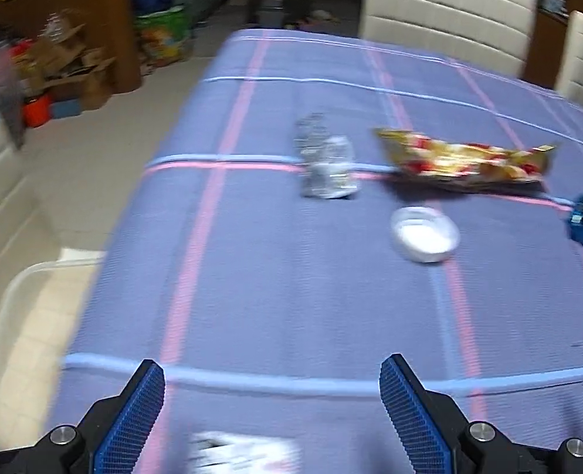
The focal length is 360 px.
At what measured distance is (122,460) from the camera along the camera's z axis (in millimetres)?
69

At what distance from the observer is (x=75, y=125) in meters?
1.755

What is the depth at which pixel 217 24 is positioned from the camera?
3.077m

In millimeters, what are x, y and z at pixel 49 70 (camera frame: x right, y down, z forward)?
(-1402, -1030, 1613)

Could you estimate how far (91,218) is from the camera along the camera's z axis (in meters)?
1.279

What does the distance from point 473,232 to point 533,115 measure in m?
0.332

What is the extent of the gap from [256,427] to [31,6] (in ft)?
8.416

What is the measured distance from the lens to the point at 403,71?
0.440 metres

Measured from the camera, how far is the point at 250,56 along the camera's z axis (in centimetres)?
43.2

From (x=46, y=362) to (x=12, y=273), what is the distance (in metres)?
0.174

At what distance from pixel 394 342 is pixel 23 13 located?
2619mm

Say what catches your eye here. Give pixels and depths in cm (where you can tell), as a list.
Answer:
- white round lid (425, 236): 22.4 cm
- clear plastic bin (32, 291)
- crushed silver blister pack (325, 162): 25.7 cm
- purple plaid tablecloth (273, 291): 19.5 cm

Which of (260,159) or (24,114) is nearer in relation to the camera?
(260,159)

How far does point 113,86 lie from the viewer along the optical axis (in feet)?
6.482

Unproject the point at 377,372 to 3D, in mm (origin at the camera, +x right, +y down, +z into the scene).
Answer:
(43, 67, 167)

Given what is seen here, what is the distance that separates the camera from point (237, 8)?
3.595 metres

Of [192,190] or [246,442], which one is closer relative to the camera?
[246,442]

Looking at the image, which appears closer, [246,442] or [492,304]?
[246,442]
